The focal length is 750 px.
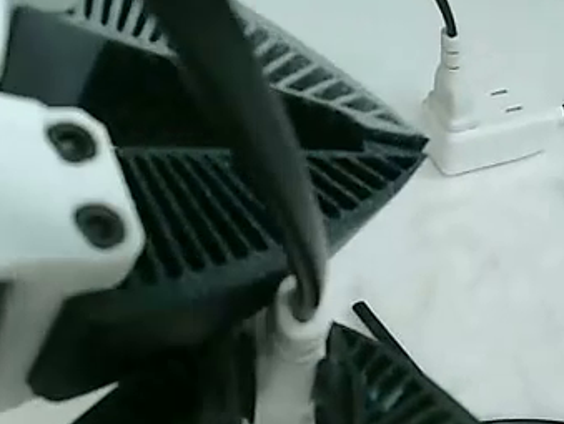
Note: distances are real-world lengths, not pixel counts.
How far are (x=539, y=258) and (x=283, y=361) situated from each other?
7.40 inches

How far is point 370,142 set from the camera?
13.7 centimetres

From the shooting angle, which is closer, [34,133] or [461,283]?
[34,133]

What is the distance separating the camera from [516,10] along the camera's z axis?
0.406 meters

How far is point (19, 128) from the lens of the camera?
3.18 inches

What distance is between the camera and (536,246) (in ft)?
0.930

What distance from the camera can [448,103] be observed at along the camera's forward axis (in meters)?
0.298

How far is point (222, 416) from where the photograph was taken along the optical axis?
112mm

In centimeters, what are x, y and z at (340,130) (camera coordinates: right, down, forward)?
(1.0, -1.5, 13.5)

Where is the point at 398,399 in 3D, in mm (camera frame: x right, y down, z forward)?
(16, 26, 106)

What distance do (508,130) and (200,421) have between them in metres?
0.239

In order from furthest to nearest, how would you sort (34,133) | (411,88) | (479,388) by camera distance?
(411,88) > (479,388) > (34,133)

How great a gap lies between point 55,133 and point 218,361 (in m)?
0.046

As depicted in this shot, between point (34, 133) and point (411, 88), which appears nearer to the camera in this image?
point (34, 133)

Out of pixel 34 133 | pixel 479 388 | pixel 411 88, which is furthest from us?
pixel 411 88

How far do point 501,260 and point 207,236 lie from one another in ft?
0.653

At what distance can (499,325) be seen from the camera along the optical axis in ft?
0.845

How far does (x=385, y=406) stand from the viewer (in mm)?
105

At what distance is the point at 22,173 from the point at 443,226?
23.4cm

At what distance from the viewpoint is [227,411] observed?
0.372ft

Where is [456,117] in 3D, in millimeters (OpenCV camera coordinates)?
(69, -37, 297)
